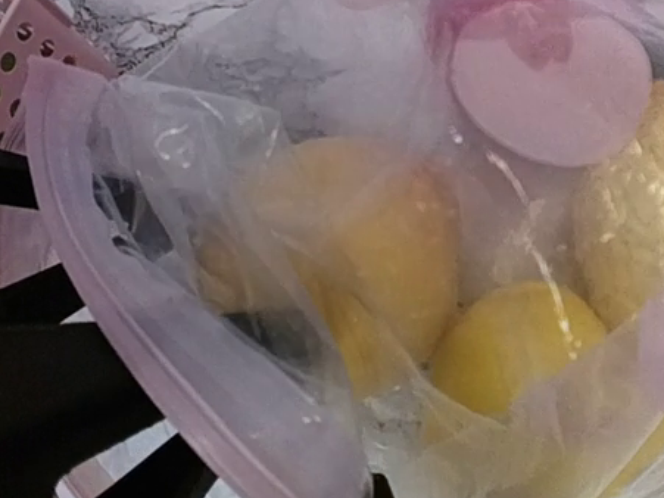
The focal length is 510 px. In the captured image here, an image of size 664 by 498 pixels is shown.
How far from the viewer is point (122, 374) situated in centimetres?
6.1

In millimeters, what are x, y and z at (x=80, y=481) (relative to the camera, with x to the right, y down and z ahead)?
(-118, 109, 201)

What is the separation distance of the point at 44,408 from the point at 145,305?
0.079 feet

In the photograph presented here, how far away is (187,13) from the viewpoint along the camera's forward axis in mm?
241

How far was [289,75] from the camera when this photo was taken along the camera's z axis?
0.704 ft

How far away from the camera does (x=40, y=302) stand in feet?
0.41

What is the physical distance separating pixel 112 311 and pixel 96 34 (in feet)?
0.84

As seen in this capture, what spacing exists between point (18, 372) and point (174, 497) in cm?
4.6

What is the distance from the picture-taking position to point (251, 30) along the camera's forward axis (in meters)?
0.23

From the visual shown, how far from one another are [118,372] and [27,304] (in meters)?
0.08

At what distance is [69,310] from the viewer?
0.13 metres

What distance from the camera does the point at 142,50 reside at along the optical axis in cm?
24.4

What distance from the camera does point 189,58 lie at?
0.754 feet

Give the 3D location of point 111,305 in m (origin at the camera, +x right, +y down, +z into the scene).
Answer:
(-0.031, 0.008, 0.067)

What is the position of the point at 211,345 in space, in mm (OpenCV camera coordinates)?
(-18, 15, 74)

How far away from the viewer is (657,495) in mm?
139

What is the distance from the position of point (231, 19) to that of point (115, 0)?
93 millimetres
